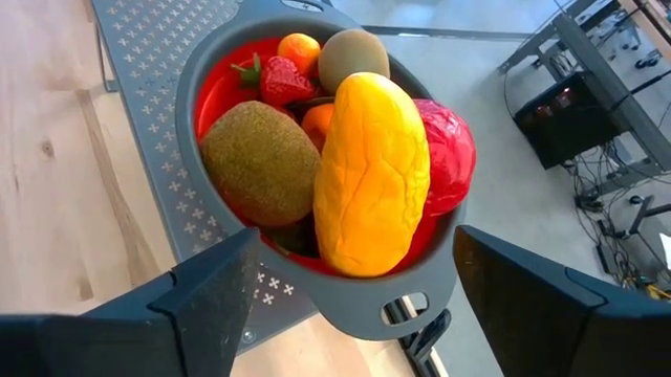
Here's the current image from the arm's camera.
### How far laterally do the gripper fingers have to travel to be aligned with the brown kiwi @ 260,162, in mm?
left: 47

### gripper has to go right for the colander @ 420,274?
yep

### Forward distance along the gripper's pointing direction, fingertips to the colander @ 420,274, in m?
0.070

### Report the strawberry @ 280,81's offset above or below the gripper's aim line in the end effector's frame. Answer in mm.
up: 42

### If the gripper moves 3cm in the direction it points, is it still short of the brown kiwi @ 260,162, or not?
yep

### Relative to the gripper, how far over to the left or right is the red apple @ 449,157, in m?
right: 0.055

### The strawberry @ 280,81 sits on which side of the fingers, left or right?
left

